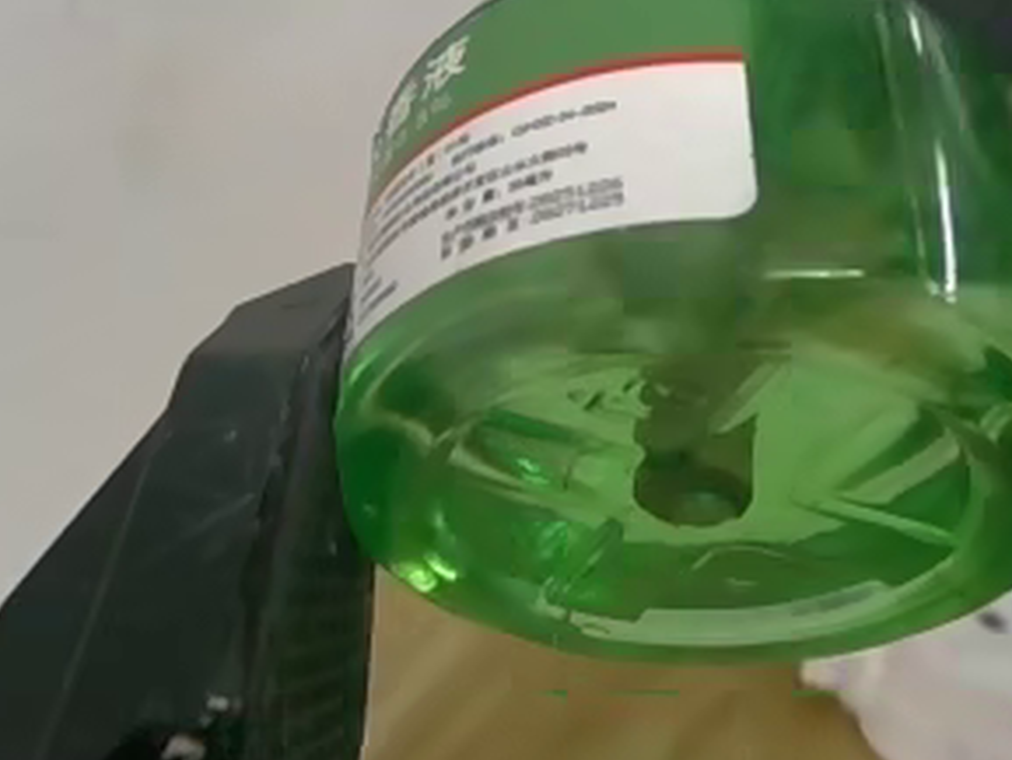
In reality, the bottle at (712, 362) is 4.6 centimetres wide.
